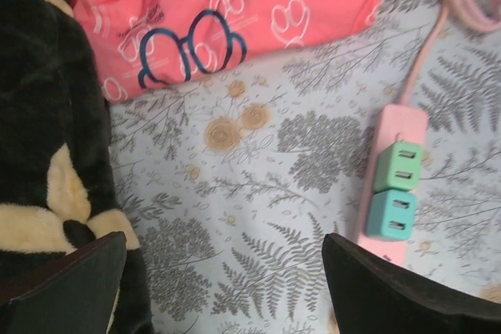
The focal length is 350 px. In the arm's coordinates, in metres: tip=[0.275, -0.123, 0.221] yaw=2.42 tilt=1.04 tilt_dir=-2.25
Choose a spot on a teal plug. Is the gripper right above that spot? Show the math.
Teal plug: pixel (394, 202)
Spot straight below the gripper: (245, 247)
Gap right in the picture ≈ 0.128 m
Gap up in the picture ≈ 0.035 m
Picture right, in the arm's axes = (cos(yaw), sin(yaw)) = (cos(2.42), sin(2.42)) = (-0.751, 0.661)
Picture up, in the arm's axes = (-sin(yaw), cos(yaw)) = (-0.661, -0.751)
Move = gap right × picture right + gap up × picture up = 0.128 × (-0.751, 0.661) + 0.035 × (-0.661, -0.751) = (-0.119, 0.058) m
Target = tip + move = (0.275, -0.123) + (-0.119, 0.058) = (0.156, -0.065) m
Length of the move = √((-0.119)² + 0.058²) = 0.132 m
Lined up (within 0.02 m)? 0.132 ≥ 0.02, so no
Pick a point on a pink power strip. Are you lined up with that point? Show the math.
Pink power strip: pixel (403, 120)
Spot straight below the gripper: (245, 247)
Gap right in the picture ≈ 0.159 m
Gap up in the picture ≈ 0.122 m
Picture right, in the arm's axes = (cos(yaw), sin(yaw)) = (cos(2.42), sin(2.42)) = (-0.751, 0.661)
Picture up, in the arm's axes = (-sin(yaw), cos(yaw)) = (-0.661, -0.751)
Move = gap right × picture right + gap up × picture up = 0.159 × (-0.751, 0.661) + 0.122 × (-0.661, -0.751) = (-0.200, 0.013) m
Target = tip + move = (0.275, -0.123) + (-0.200, 0.013) = (0.075, -0.110) m
Length of the move = √((-0.200)² + 0.013²) = 0.200 m
Lined up (within 0.02 m)? 0.200 ≥ 0.02, so no
